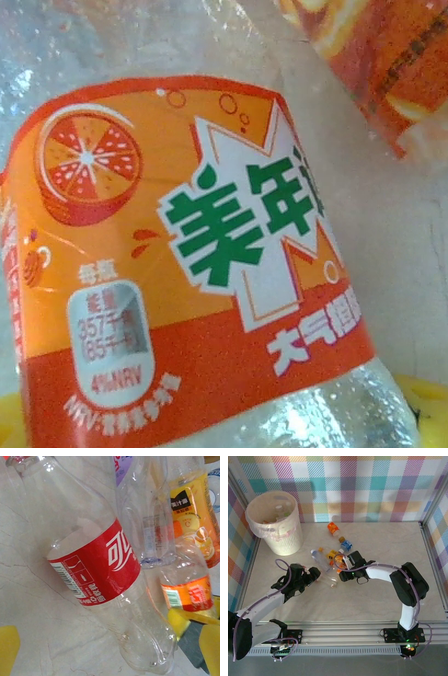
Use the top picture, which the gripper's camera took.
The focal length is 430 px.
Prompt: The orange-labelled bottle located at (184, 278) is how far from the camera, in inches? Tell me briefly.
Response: Approximately 2 in.

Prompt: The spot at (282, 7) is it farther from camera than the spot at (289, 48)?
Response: No.

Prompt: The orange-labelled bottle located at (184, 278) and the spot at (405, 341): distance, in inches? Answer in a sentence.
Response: I'd say 3 in.

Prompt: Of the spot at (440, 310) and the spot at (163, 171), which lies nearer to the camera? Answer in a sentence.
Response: I'd say the spot at (163, 171).

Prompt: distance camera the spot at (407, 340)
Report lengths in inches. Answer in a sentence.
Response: I'd say 4 in.

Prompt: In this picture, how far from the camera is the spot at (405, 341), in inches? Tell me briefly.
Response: About 4 in.

